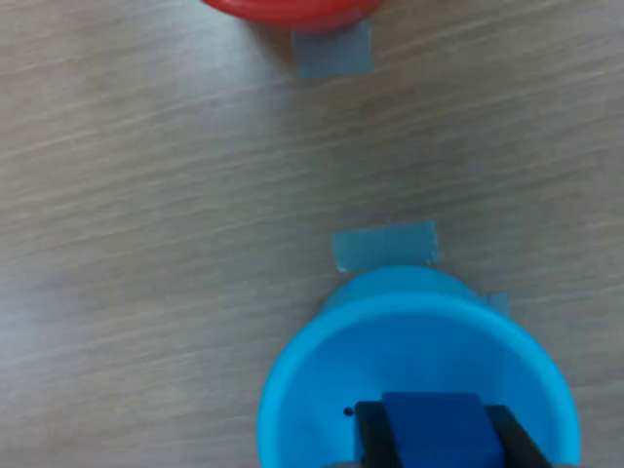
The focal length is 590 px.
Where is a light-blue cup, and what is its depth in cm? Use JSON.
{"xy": [404, 329], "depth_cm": 25.2}
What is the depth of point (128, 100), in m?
0.26
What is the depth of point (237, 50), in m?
0.25
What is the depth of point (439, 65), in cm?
23.8
